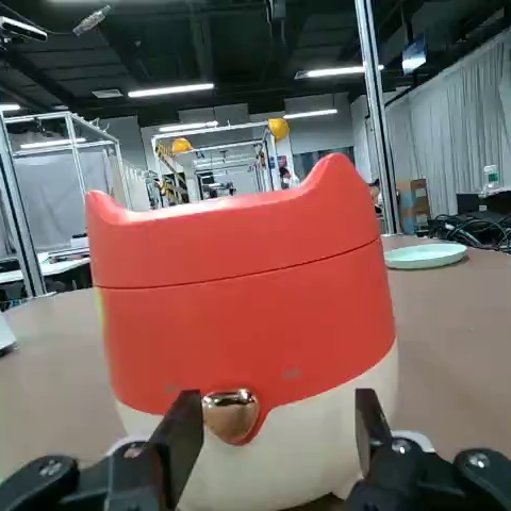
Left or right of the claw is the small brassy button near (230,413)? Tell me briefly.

Looks like left.

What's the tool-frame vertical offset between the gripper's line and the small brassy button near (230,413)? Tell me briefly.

Approximately 1.6 cm down.

